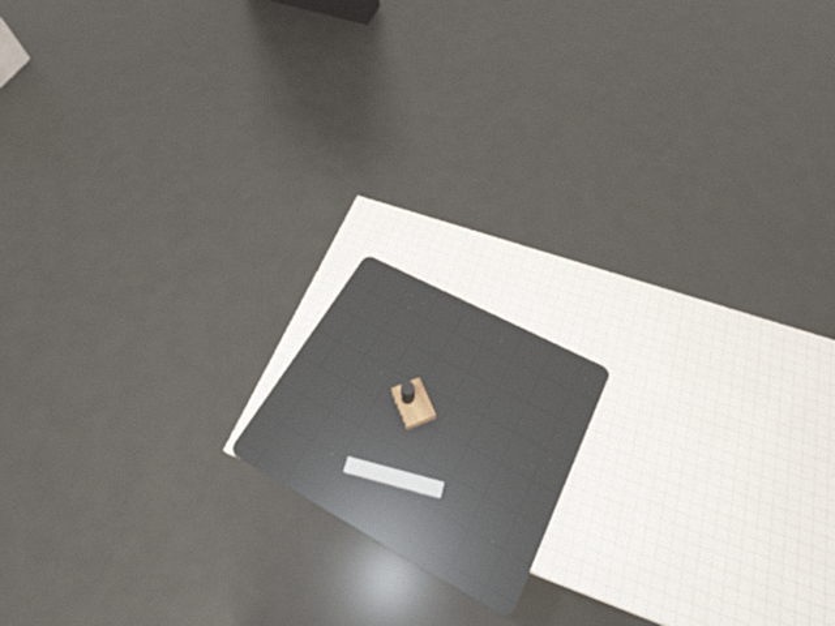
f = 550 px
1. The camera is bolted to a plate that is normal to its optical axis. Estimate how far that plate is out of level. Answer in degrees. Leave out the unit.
27
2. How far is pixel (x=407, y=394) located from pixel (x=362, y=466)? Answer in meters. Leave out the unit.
0.135
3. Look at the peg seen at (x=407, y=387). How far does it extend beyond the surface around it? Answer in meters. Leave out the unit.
0.050
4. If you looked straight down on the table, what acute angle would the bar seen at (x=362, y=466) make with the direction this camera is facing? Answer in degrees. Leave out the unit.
77
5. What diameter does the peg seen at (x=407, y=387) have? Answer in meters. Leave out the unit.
0.023
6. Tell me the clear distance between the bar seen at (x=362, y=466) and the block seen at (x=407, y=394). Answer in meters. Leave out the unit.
0.068
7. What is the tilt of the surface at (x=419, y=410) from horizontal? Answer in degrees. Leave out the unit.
0
